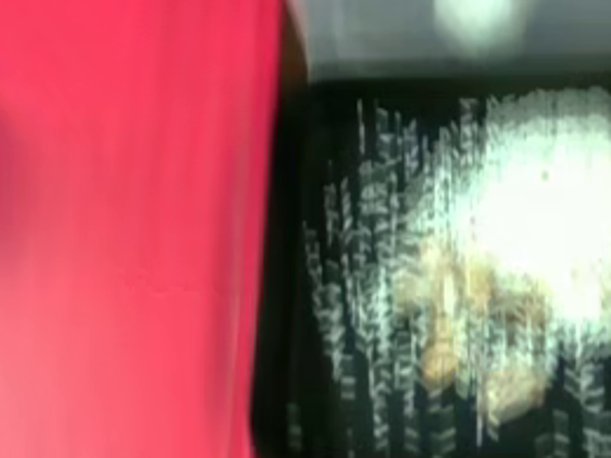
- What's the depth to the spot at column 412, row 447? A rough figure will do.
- Roughly 32 cm.
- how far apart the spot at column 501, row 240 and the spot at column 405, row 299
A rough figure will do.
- Roughly 5 cm.
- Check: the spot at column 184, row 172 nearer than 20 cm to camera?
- No.
